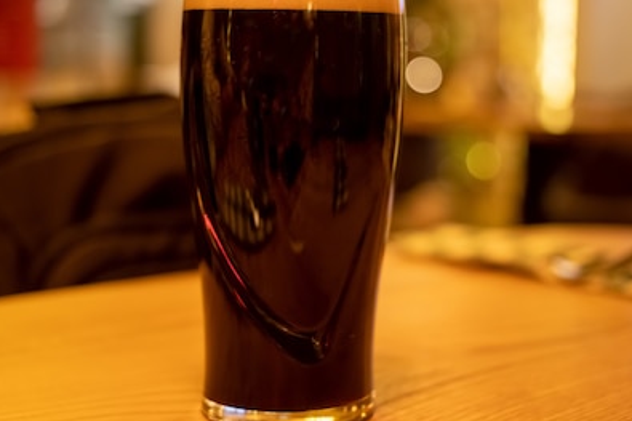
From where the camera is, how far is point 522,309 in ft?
2.61

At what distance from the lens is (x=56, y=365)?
630 millimetres

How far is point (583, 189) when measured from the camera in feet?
10.1

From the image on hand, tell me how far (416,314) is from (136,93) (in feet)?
2.45

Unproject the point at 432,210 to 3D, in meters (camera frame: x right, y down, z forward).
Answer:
(0.59, 0.00, 5.52)

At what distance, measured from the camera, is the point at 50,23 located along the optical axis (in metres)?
10.2

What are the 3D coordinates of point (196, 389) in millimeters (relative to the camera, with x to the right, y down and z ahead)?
(-65, 96, 589)

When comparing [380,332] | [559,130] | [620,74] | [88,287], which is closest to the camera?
[380,332]

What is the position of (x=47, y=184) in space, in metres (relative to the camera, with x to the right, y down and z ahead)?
(-0.27, -0.03, 1.08)

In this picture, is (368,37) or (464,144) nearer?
(368,37)

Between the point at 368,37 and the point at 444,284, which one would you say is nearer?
the point at 368,37

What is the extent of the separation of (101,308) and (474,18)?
531cm

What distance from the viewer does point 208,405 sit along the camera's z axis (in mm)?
546

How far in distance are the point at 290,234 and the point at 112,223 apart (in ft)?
1.91

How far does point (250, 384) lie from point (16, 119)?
8.62ft

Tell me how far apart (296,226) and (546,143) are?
9.17ft

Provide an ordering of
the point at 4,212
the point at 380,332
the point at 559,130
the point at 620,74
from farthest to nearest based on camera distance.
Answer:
the point at 620,74 > the point at 559,130 > the point at 4,212 > the point at 380,332

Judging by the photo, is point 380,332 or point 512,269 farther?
point 512,269

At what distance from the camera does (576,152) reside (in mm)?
3108

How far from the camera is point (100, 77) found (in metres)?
8.14

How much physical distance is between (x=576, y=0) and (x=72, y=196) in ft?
14.8

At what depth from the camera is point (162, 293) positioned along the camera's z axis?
0.85m

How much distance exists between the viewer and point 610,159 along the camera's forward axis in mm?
3003
